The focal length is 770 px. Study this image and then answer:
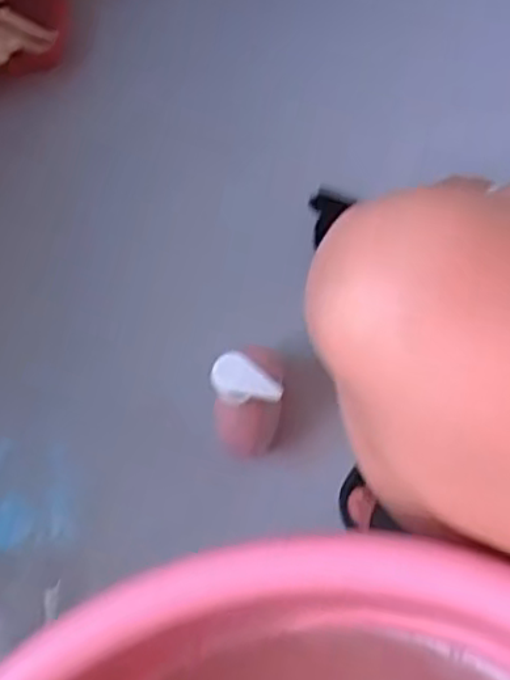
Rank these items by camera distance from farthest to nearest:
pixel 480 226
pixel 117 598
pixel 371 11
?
pixel 371 11, pixel 117 598, pixel 480 226

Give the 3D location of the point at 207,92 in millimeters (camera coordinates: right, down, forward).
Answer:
(-79, -415, 1245)

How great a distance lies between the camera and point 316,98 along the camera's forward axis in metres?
1.33

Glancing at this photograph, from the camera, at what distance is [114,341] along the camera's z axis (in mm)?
1328

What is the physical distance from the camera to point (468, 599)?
0.36 meters

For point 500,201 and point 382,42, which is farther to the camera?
point 382,42

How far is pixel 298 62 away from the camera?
1.27m

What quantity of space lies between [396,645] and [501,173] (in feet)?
3.50

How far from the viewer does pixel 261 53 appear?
1236mm

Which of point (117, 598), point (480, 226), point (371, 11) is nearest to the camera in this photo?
point (480, 226)

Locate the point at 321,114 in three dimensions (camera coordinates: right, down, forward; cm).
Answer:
(12.0, -40.8, 133.6)

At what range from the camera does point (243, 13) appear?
1180 mm

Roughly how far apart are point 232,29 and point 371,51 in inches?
10.03

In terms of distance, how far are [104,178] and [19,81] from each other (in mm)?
206

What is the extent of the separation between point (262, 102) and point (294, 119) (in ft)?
0.23

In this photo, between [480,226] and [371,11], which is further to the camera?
[371,11]

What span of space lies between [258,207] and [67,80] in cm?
41.0

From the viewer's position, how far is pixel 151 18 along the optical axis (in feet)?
3.58

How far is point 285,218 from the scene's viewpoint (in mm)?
1394

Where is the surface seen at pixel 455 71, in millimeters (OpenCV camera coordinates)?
(344, -462, 1246)

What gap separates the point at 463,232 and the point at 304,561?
168mm

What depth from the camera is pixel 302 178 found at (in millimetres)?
1375
